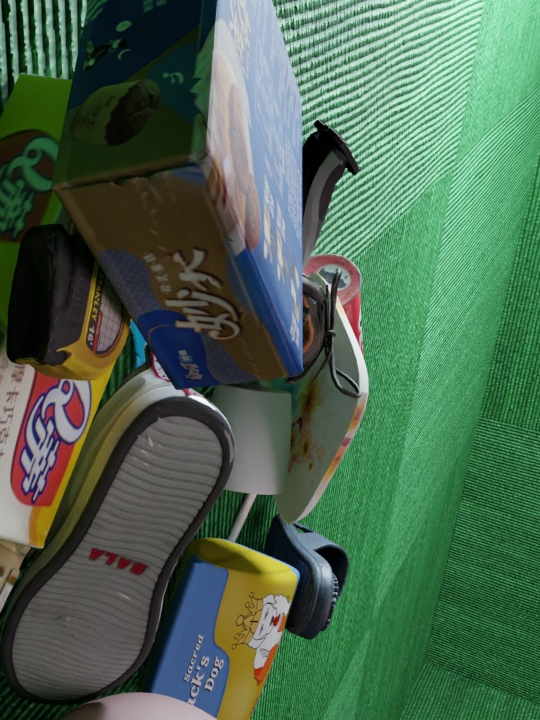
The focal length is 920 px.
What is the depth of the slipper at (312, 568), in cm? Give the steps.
Edge pixels: (322, 534), (287, 630)
Actual span across the view ≈ 10.8 cm
Span in the image = √((322 - 287)² + (630 - 534)²) = 102 px
Depth = focal length × actual span / span in the image = 920 × 10.8 / 102 = 97.4 cm
